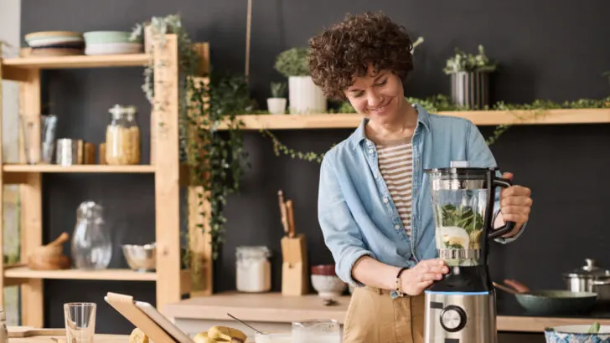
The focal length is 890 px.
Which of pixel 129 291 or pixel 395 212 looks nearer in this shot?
pixel 395 212

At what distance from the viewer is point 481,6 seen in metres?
3.92

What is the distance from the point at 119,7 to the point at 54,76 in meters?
0.47

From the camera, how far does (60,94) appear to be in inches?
174

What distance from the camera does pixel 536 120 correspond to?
3.59 meters

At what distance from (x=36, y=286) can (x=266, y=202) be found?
4.10ft

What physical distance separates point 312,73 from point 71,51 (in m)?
2.01

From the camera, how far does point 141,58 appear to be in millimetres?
3924

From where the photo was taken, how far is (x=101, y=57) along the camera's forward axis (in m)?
3.96

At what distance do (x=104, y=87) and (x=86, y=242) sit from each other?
79 cm

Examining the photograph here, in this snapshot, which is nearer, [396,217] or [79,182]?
[396,217]

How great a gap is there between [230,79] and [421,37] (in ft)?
2.87

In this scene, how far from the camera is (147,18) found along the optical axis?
4.31 m

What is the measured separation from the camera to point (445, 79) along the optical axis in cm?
394

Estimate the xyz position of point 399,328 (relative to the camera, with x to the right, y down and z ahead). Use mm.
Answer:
(238, 397, 2258)

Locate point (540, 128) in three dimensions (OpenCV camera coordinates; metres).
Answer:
(1.02, -0.19, 3.86)

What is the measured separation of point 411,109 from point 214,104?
5.56ft

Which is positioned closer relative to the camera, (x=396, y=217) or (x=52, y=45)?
(x=396, y=217)

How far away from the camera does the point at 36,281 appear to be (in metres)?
4.42

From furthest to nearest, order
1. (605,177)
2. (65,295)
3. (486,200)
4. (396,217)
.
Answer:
(65,295)
(605,177)
(396,217)
(486,200)

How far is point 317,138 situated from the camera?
4113 millimetres

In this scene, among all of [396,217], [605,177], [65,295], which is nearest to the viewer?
[396,217]

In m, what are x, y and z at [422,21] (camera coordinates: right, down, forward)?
(0.52, -0.67, 3.98)
